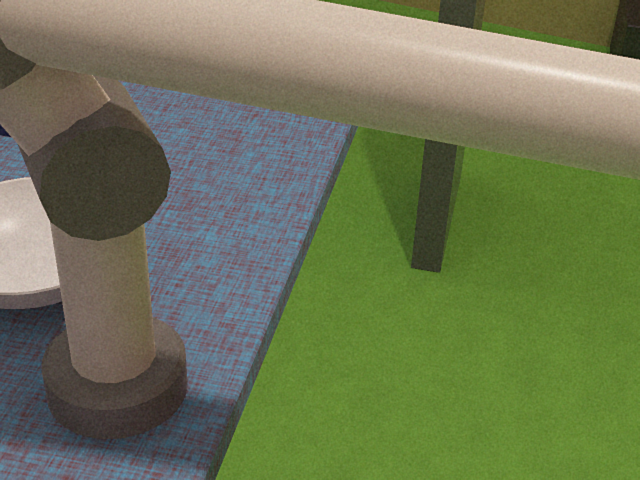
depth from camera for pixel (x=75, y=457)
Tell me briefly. About 63.8 centimetres.
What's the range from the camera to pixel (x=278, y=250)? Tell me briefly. Around 82.6 centimetres.
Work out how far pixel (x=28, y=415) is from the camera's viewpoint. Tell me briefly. Around 66.6 centimetres.
